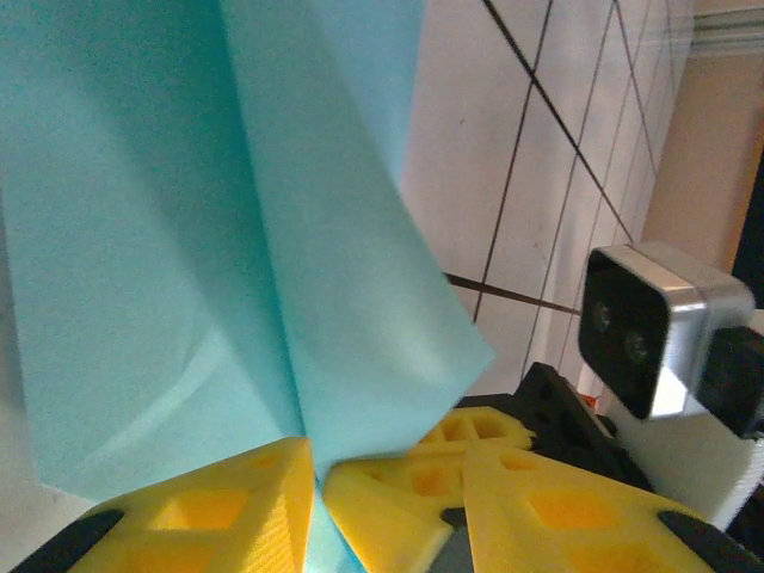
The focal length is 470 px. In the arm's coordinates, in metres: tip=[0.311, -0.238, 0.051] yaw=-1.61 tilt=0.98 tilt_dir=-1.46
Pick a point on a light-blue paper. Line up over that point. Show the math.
Light-blue paper: pixel (232, 289)
Spot straight below the gripper: (247, 396)
Gap right in the image ≈ -0.001 m
Gap up in the image ≈ 0.028 m
Image right, in the arm's axes = (cos(yaw), sin(yaw)) = (cos(-1.61), sin(-1.61)) = (-0.039, -0.999)
Image up, in the arm's axes = (-sin(yaw), cos(yaw)) = (0.999, -0.039)
Move = gap right × image right + gap up × image up = -0.001 × (-0.039, -0.999) + 0.028 × (0.999, -0.039) = (0.028, 0.000) m
New position = tip + move = (0.311, -0.238) + (0.028, 0.000) = (0.339, -0.238) m
Length of the move = √(0.028² + 0.000²) = 0.028 m
Lined up to begin with (within 0.02 m)? 0.028 ≥ 0.02, so no
